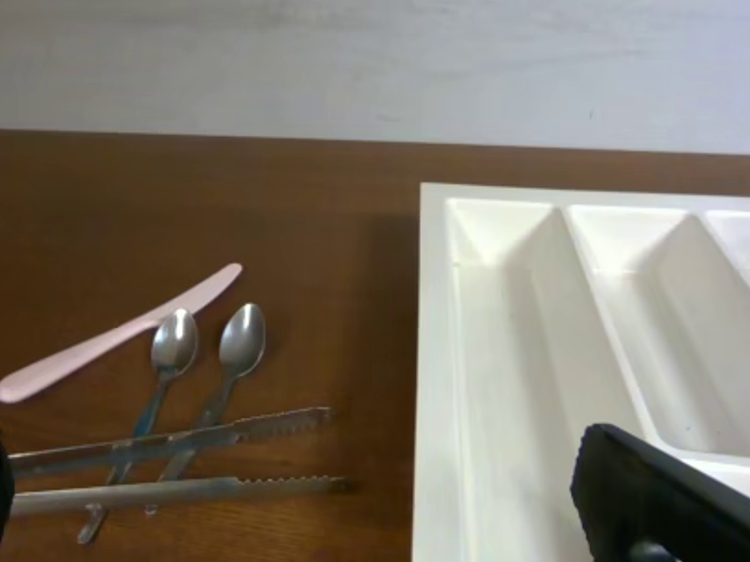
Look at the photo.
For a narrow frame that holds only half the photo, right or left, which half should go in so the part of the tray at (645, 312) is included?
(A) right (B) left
(A) right
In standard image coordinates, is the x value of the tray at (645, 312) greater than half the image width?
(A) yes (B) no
(A) yes
